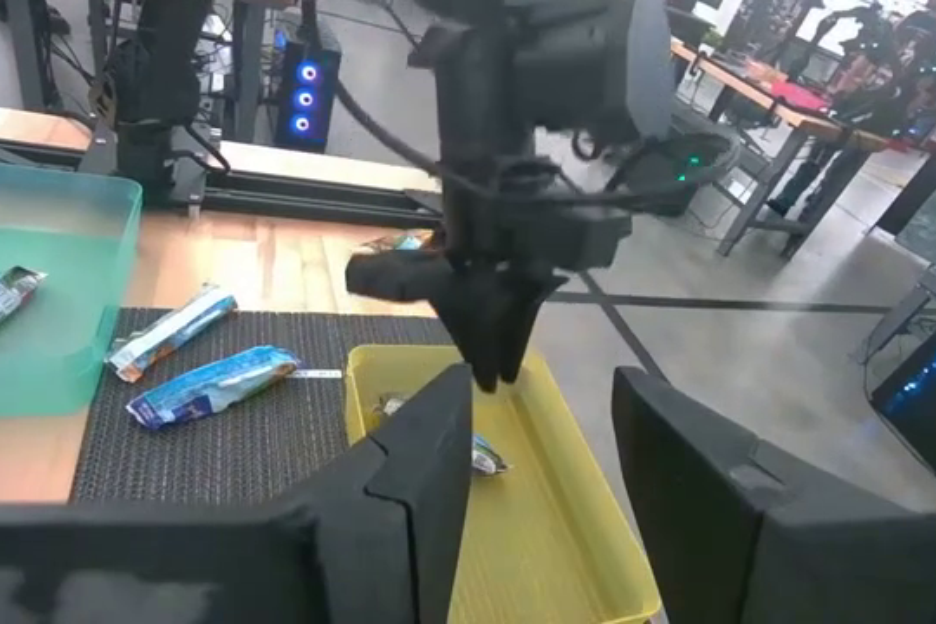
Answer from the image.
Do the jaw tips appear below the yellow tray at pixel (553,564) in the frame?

no

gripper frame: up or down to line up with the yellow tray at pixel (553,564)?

down

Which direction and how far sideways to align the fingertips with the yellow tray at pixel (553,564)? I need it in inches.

right 1.6

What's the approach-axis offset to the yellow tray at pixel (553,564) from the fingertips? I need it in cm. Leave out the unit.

24.7

